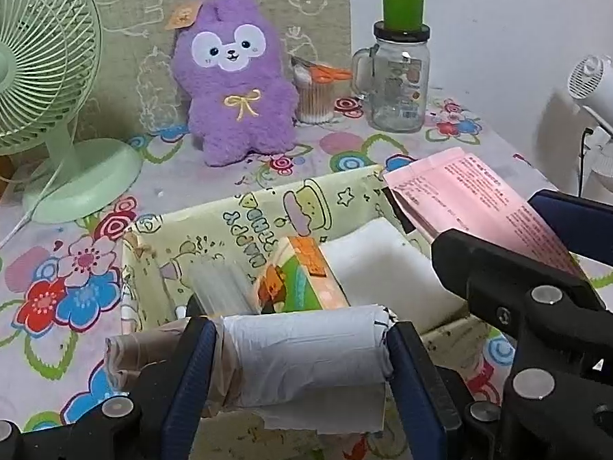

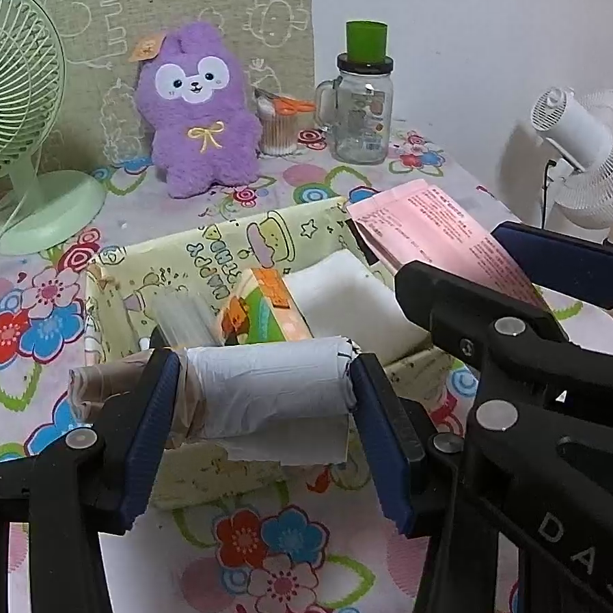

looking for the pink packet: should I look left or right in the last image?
Right.

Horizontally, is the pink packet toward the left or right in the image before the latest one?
Right.

